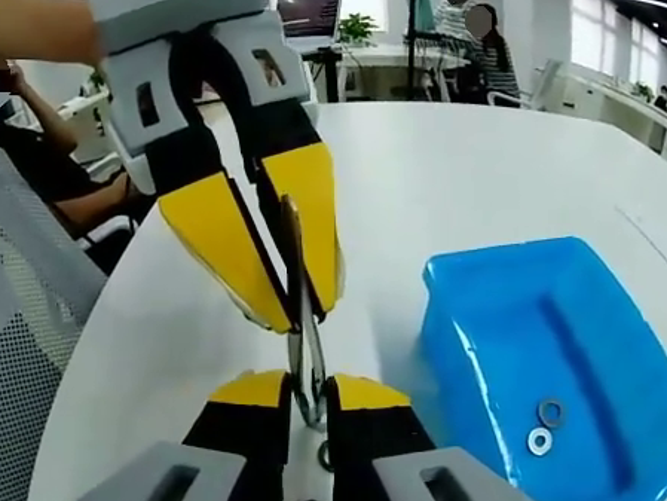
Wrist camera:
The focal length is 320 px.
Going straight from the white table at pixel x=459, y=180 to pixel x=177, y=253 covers 30.1 cm.
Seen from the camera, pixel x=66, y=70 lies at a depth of 214.0 cm.
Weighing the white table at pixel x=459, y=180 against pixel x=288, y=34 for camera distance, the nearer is the white table at pixel x=459, y=180.
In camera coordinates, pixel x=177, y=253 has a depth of 24.4 cm.
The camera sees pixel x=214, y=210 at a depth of 7.8 cm.
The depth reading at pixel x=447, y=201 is 29.6 cm.
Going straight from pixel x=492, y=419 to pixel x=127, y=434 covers 17.7 cm.
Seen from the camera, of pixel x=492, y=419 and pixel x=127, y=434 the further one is pixel x=127, y=434.
